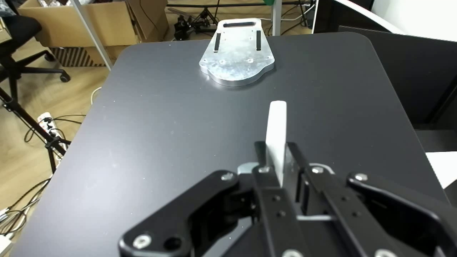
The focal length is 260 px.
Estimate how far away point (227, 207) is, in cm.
12.0
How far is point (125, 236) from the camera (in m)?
0.086
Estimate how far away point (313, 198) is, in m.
0.116
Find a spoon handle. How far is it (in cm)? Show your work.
Pixel: (277, 130)
Endpoints: (265, 142), (285, 143)
Size in pixels = √((285 - 265)² + (143 - 142)²) = 20 px
Actual size ≈ 1.3 cm
Depth = focal length · actual size / size in pixels = 260 · 1.3 / 20 = 16.9 cm
